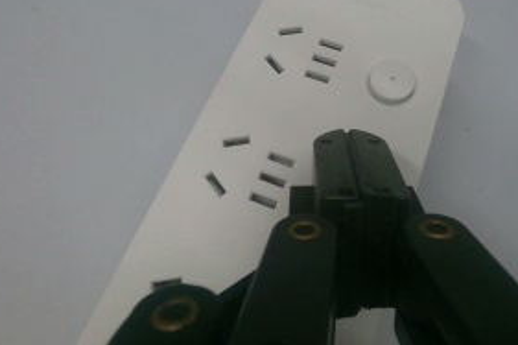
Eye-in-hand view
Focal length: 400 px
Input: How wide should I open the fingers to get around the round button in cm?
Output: 1.4 centimeters
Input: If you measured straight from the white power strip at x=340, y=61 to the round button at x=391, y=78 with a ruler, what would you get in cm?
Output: 1.7 centimeters
